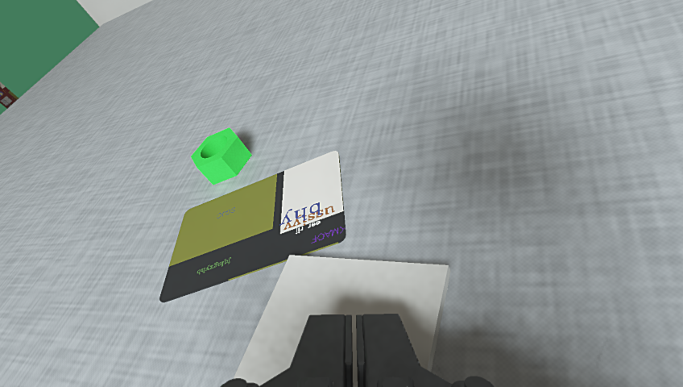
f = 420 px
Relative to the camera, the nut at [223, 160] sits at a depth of 21 cm.
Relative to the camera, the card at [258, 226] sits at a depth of 18 cm.
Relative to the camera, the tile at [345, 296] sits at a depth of 13 cm.
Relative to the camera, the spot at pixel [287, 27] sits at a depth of 33 cm.
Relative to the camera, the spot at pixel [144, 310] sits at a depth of 17 cm.
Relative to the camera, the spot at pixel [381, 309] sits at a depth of 12 cm.
